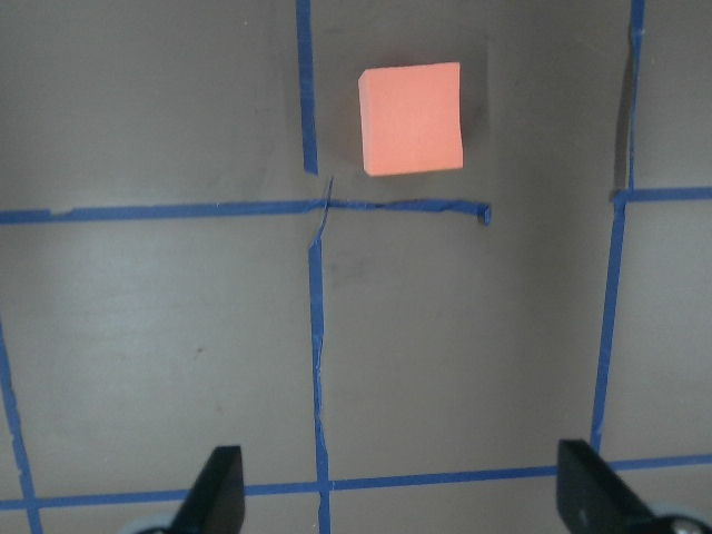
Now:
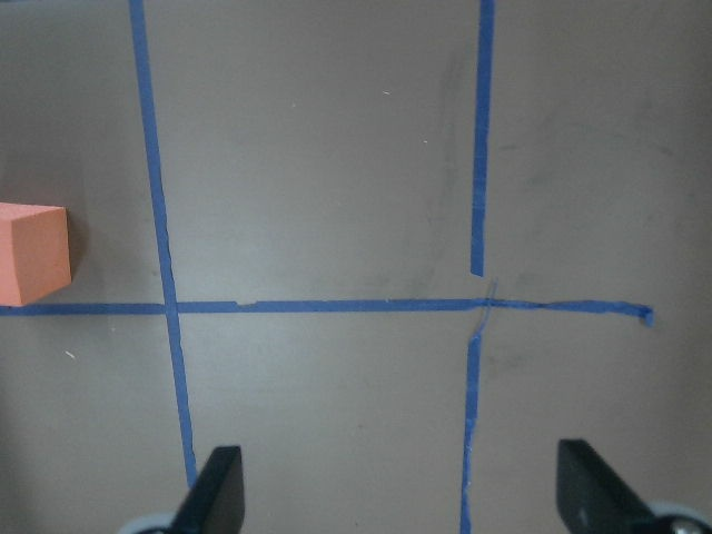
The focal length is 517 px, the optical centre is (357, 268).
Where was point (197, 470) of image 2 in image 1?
[18, 411]
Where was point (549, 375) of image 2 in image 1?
[394, 282]
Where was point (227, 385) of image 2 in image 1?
[45, 308]
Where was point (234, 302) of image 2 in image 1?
[47, 210]
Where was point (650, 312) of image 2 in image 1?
[487, 209]
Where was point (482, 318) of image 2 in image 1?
[320, 221]
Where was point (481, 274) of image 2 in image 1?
[315, 172]
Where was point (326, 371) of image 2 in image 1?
[157, 286]
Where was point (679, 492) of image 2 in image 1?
[534, 403]
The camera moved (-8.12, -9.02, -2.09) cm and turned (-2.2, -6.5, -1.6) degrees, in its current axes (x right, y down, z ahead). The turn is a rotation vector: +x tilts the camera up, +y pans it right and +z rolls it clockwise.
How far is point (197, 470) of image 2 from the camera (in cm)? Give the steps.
In image 1: (18, 411)
Lens distortion: small
Corrected for the turn = (18, 411) rotated by (2.2, 6.5, 1.6) degrees = (96, 373)
Parallax in x = 96 - 197 = -101 px
Pixels from centre = 96 - 357 = -261 px
Depth = (focal length × move right - pixels from centre × move ahead) / parallax = (517 × (-8.12) - (-261) × (-2.09)) / (-101) = (-4198.04 - 545.49) / (-101) = -4743.53 / (-101) = 47.0 cm
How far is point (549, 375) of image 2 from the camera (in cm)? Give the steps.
In image 1: (394, 282)
Lens distortion: small
Corrected for the turn = (394, 282) rotated by (2.2, 6.5, 1.6) degrees = (454, 264)
Parallax in y = 264 - 375 = -111 px
Pixels from centre = 264 - 268 = -4 px
Depth = (focal length × move down - pixels from centre × move ahead) / parallax = (517 × (-9.02) - (-4) × (-2.09)) / (-111) = (-4663.34 - 8.36) / (-111) = -4671.7 / (-111) = 42.1 cm
